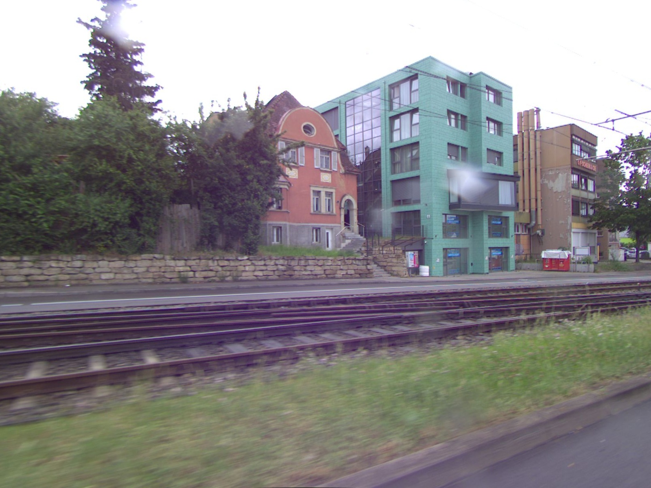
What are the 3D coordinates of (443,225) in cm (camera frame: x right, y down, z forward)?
(1055, -158, 3639)

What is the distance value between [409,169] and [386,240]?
7.82 metres

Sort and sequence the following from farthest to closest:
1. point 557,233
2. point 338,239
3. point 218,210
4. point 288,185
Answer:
point 557,233, point 338,239, point 288,185, point 218,210

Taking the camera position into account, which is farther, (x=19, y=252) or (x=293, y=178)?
(x=293, y=178)

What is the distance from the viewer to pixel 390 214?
38.0 metres

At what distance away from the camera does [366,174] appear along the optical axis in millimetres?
46420

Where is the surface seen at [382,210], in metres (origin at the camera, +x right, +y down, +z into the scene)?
(5.42, -3.07, 38.29)

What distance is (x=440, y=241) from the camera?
3547 cm

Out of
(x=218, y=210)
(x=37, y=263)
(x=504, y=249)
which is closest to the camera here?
(x=37, y=263)

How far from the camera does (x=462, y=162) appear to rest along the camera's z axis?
38100mm

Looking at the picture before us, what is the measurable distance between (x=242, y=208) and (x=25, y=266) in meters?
10.1

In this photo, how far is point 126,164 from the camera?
19.1 metres

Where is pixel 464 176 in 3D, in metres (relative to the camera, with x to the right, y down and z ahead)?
(12.27, -5.75, 35.99)

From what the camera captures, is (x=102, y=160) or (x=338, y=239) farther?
(x=338, y=239)

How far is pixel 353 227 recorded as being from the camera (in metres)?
34.3

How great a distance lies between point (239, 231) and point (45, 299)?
34.4 ft

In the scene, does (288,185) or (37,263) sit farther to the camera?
(288,185)

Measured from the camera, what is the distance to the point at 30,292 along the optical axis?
14035 mm

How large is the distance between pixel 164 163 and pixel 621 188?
5033 centimetres

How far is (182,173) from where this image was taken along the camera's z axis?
2181 cm

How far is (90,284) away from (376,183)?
33.6m

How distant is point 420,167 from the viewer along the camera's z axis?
3516 centimetres

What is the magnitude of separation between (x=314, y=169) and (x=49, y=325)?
25.5m
